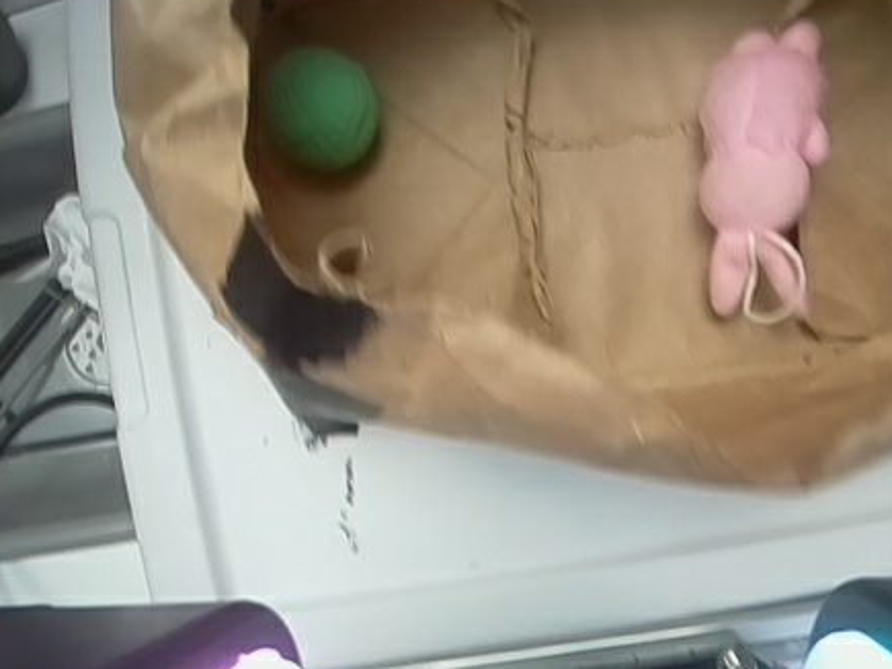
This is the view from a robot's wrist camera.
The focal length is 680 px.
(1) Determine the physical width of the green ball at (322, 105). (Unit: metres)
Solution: Looks like 0.041 m.
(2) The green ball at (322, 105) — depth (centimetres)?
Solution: It's roughly 23.8 cm from the lens.
